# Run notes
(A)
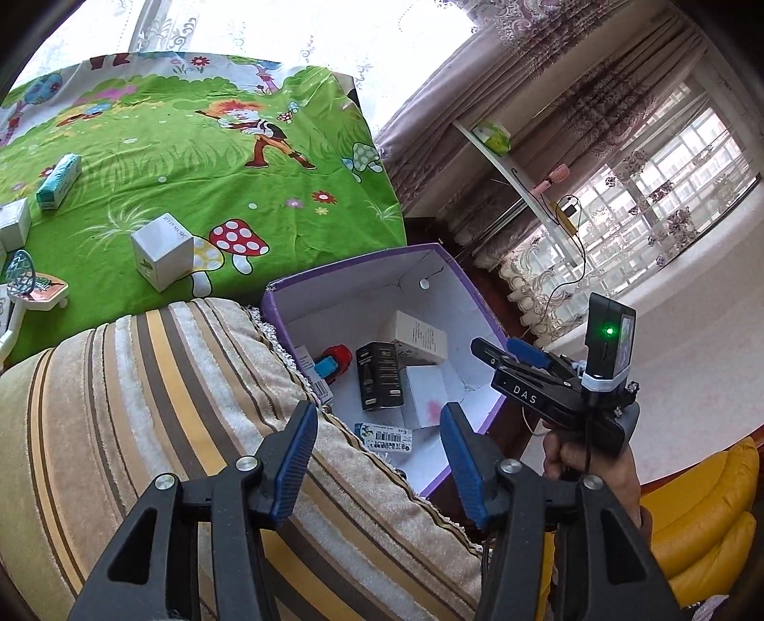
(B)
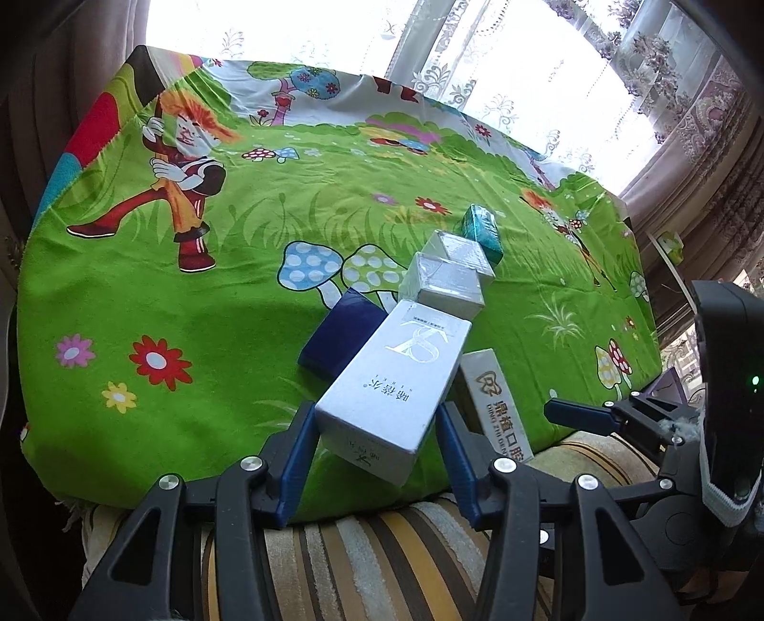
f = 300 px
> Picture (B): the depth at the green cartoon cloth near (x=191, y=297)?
It's 0.153 metres away.
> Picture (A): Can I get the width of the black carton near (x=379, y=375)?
Maybe 0.053 metres.
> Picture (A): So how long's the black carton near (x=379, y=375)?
Looks like 0.086 metres.
